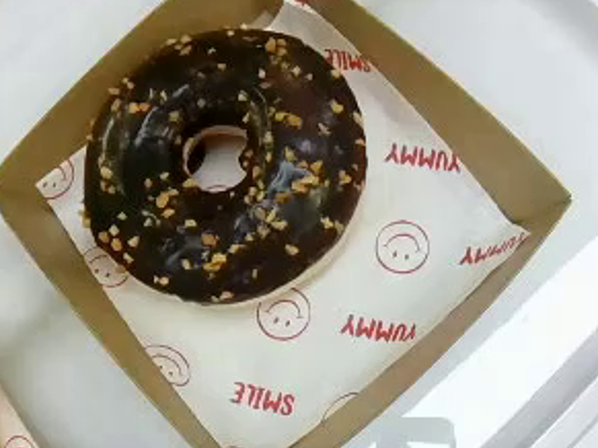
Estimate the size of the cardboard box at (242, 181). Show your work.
Physical span ~ 15.0 cm
Opposite edges: (111, 51), (427, 366)
Apparent span = sqrt((427 - 111)**2 + (366 - 51)**2) = 446 px
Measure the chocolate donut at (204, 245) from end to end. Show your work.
Physical span ~ 9.2 cm
Opposite edges: (86, 155), (365, 175)
Apparent span = sqrt((365 - 86)**2 + (175 - 155)**2) = 280 px
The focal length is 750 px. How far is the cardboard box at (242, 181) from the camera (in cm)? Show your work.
Distance from the camera = focal length * physical span / apparent span = 750 * 15.0 / 446 = 25.2 cm
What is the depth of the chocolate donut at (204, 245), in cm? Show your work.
Distance from the camera = focal length * physical span / apparent span = 750 * 9.2 / 280 = 24.6 cm
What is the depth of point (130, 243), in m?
0.24
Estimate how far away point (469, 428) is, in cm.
22.8
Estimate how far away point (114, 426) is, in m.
0.25
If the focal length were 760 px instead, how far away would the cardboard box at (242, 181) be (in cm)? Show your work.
Distance from the camera = focal length * physical span / apparent span = 760 * 15.0 / 446 = 25.6 cm
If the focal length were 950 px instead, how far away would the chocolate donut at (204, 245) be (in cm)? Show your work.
Distance from the camera = focal length * physical span / apparent span = 950 * 9.2 / 280 = 31.2 cm
